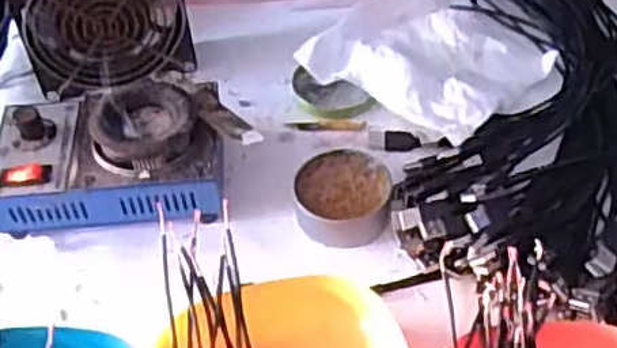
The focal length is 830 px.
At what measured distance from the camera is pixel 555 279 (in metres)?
0.47

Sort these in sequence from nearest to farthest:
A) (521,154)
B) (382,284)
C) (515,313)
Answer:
1. (515,313)
2. (382,284)
3. (521,154)

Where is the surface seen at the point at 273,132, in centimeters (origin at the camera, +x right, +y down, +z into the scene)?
(-2.5, -3.0, 61.4)

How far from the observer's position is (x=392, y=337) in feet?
1.50

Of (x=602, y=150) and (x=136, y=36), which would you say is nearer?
(x=602, y=150)

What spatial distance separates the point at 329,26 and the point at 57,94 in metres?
0.21

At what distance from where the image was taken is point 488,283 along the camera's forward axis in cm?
47.2

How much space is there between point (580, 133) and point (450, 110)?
9.1cm

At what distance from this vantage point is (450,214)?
0.51m

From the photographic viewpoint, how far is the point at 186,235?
49.6cm

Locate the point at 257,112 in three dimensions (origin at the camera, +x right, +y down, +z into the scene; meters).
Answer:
(-0.038, -0.046, 0.628)

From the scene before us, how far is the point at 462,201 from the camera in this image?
1.714 feet

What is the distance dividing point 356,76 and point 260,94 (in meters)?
0.08

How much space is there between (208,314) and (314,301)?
6.2cm

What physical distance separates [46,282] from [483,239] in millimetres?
275

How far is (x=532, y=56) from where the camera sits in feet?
2.10

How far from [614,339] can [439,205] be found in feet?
0.43

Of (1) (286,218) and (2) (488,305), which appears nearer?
(2) (488,305)

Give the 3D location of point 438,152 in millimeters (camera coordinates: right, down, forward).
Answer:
(89, -14, 567)

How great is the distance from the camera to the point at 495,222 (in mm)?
494

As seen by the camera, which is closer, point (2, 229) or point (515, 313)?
point (515, 313)

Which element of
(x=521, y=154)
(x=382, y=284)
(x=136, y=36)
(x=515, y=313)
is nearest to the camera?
(x=515, y=313)

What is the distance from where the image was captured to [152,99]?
0.57m
